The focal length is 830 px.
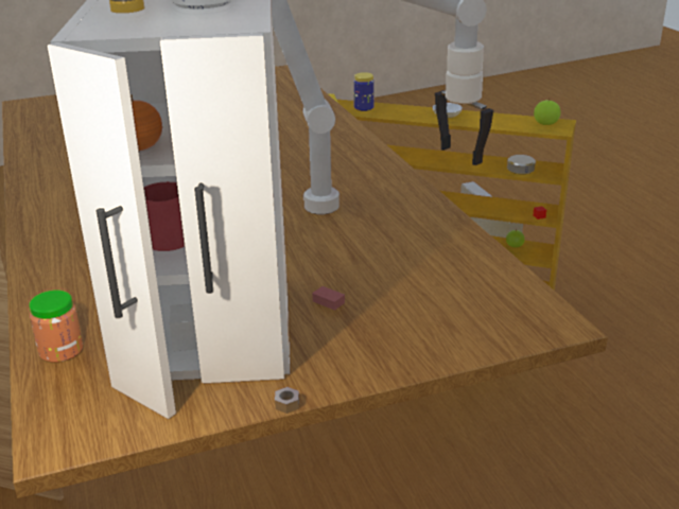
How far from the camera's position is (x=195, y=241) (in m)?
1.085

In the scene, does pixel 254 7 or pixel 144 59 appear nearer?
pixel 254 7

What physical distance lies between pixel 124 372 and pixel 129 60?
457 millimetres

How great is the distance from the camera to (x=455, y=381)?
48.07 inches

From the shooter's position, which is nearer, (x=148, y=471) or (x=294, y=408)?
(x=294, y=408)

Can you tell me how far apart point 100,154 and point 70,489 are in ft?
5.281

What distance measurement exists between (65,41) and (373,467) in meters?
1.697

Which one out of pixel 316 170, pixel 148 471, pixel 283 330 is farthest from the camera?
pixel 148 471

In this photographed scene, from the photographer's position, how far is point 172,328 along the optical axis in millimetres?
1225

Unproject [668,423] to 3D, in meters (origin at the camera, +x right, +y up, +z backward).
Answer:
(0.983, -0.505, -2.517)

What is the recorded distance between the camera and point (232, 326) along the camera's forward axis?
1154 millimetres

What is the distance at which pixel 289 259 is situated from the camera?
1517 mm

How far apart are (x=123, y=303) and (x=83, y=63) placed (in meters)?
0.300

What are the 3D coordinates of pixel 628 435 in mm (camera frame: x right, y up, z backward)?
(849, -532, -2474)

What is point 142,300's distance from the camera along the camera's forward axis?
41.26 inches

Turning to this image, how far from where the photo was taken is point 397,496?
2.270 meters

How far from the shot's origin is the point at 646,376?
2715mm

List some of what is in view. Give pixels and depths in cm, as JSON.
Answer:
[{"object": "nut", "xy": [286, 400], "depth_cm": 113.9}, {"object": "jar", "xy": [55, 326], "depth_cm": 121.5}, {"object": "block", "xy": [328, 298], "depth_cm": 136.7}]
